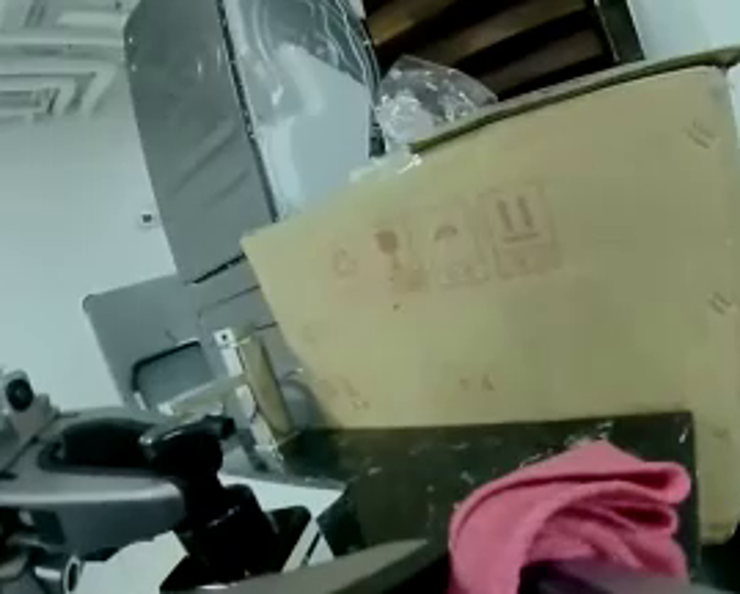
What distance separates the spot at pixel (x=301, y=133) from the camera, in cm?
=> 92.7
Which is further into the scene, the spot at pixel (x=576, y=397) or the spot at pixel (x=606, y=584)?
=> spot at pixel (x=576, y=397)
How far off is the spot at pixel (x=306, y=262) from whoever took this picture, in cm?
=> 45.9
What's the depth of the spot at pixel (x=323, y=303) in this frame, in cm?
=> 46.9
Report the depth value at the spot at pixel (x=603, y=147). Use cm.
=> 24.5
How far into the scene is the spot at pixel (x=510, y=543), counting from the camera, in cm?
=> 8.2
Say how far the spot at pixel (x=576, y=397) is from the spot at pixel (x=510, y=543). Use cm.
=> 28.7
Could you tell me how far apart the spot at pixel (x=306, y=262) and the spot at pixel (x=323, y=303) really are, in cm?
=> 4.8
